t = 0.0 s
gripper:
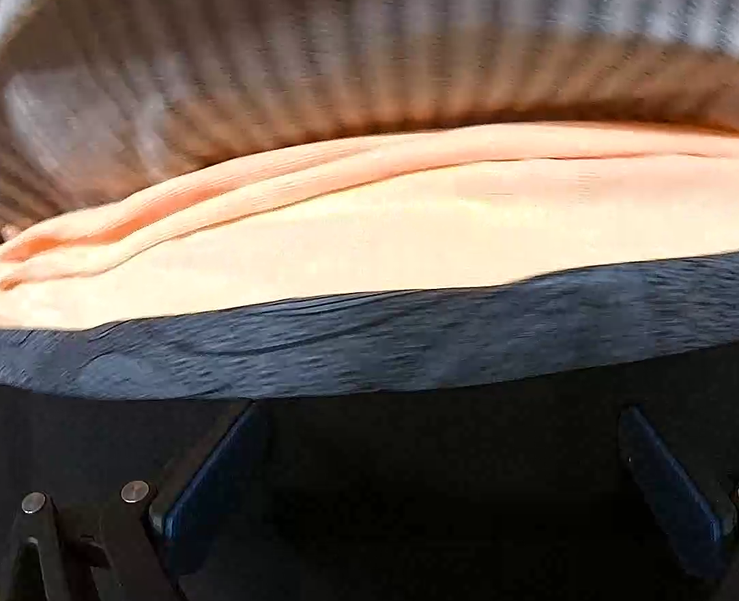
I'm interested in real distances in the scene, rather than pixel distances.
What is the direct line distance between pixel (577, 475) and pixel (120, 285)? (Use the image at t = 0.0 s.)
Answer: Roughly 0.177 m in a straight line.
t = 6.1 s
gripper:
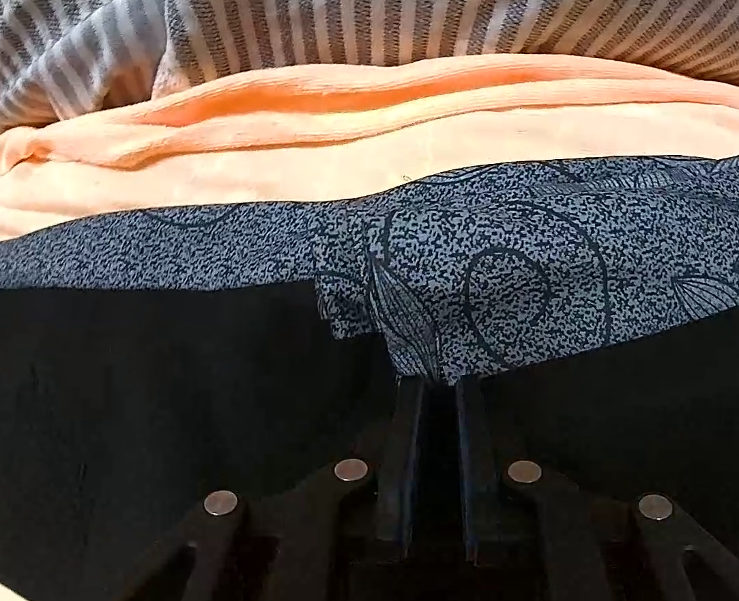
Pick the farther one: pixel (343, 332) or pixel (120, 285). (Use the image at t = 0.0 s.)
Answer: That would be pixel (120, 285).
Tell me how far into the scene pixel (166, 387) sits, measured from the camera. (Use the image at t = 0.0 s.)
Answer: Around 0.143 m.
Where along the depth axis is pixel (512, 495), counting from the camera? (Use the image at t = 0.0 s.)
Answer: 0.103 m or so.
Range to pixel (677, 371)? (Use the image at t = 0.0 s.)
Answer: Maybe 0.100 m.
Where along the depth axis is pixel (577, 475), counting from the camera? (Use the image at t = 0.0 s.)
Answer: 0.100 m.
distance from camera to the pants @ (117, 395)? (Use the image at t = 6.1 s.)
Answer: It's roughly 0.129 m from the lens.
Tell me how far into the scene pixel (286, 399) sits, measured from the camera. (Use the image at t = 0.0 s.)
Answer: I'd estimate 0.130 m.
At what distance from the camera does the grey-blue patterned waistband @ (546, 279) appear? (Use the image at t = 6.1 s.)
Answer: Looks like 0.108 m.
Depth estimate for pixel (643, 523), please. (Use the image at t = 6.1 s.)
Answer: 0.054 m.
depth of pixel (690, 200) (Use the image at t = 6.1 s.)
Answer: It's about 0.111 m away.
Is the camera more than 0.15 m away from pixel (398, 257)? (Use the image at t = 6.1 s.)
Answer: Nope
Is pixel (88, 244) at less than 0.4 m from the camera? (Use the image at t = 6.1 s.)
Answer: Yep
